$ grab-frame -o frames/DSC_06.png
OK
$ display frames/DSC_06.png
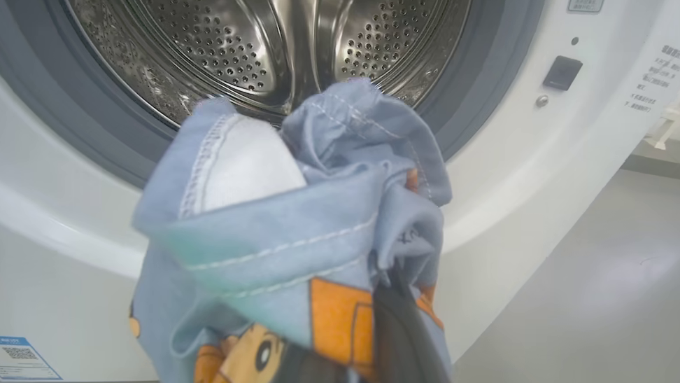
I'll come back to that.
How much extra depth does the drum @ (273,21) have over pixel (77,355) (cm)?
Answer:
~10.2 centimeters
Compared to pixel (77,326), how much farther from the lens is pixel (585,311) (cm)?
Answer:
~30.3 centimeters
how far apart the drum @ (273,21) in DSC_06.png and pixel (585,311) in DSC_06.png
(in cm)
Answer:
~74.0 centimeters
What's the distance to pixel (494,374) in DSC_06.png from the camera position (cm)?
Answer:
~50.8 centimeters
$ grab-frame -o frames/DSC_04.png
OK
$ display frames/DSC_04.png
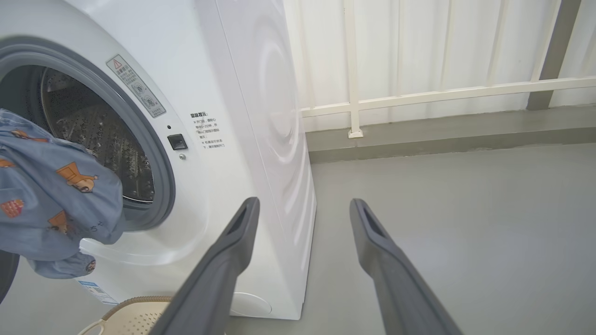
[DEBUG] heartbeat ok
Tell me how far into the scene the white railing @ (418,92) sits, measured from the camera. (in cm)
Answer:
~98.8 centimeters
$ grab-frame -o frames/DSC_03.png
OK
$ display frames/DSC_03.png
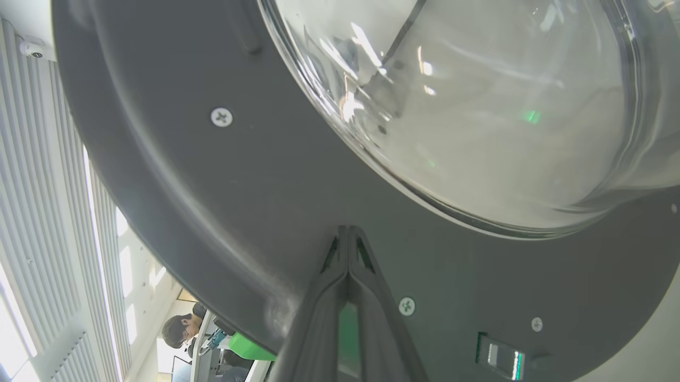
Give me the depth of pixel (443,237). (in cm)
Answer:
~11.1 centimeters
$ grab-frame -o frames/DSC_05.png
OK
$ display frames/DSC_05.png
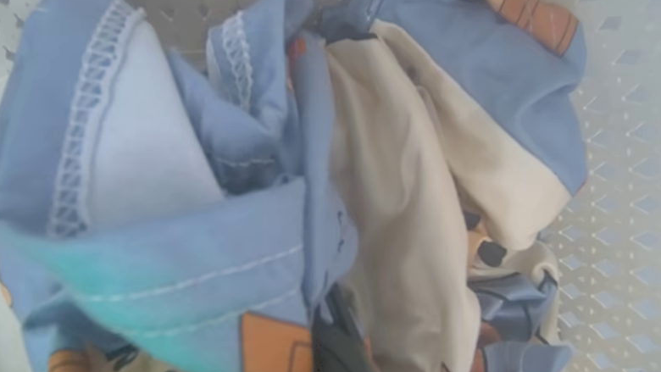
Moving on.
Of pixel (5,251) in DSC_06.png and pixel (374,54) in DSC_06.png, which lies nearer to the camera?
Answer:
pixel (5,251) in DSC_06.png
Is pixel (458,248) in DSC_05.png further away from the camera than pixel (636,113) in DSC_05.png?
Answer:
no
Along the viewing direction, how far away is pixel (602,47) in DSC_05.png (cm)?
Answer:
~11.6 centimeters
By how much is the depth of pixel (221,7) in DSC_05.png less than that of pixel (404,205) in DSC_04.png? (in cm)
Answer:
62.6 centimeters
